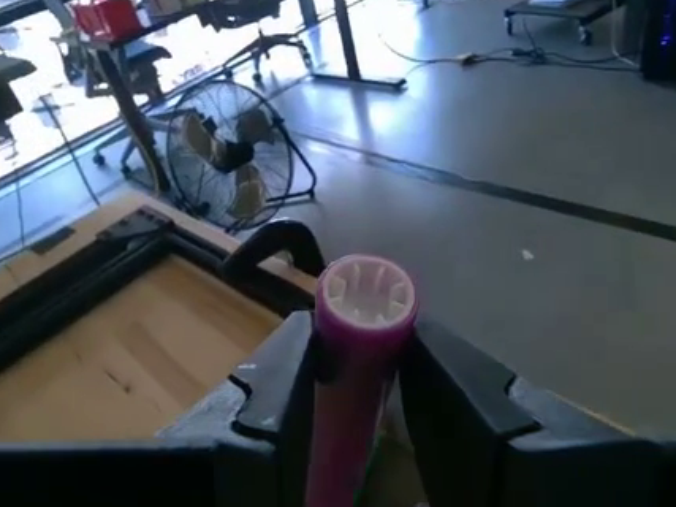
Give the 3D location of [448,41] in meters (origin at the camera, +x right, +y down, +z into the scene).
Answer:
(0.713, -1.370, 3.353)

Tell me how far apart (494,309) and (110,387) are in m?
1.30

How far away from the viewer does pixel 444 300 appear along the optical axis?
157.9 centimetres

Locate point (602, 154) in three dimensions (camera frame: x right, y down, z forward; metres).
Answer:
(1.014, -0.382, 2.027)

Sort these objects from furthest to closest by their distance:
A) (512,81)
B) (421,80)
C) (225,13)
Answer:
1. (225,13)
2. (421,80)
3. (512,81)

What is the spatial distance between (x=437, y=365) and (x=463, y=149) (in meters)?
2.29

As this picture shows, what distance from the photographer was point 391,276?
9.8 cm

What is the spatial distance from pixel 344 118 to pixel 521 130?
36.69 inches

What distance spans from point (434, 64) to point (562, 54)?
705 millimetres

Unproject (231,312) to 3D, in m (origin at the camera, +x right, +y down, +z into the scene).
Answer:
(-0.083, 0.046, 0.399)

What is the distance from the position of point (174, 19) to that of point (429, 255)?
4.360 ft

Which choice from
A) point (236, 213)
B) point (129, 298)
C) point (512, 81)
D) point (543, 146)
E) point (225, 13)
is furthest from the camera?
point (225, 13)

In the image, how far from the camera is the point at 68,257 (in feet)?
1.59

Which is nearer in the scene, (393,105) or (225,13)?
(393,105)

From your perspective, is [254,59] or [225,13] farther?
[254,59]

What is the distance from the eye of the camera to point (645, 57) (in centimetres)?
248.7

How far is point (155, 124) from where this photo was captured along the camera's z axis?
2.31 m

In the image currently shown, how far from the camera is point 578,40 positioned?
2986 mm

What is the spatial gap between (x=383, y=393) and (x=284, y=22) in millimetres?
4126

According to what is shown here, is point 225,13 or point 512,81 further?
point 225,13

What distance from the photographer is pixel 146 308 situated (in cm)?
42.8

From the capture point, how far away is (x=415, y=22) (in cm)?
385.2

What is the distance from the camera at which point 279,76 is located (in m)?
3.53
